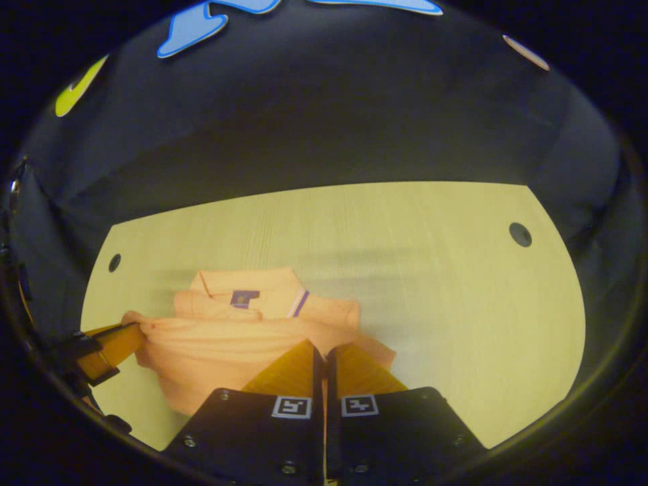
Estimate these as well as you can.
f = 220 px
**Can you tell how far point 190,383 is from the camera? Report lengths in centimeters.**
about 18.5 centimeters

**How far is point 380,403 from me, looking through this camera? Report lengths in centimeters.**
about 5.8 centimeters

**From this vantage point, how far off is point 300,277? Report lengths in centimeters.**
about 29.1 centimeters

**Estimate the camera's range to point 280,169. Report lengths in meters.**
about 0.373 meters

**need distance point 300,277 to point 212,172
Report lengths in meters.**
about 0.289 meters

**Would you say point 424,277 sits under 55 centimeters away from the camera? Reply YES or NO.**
YES

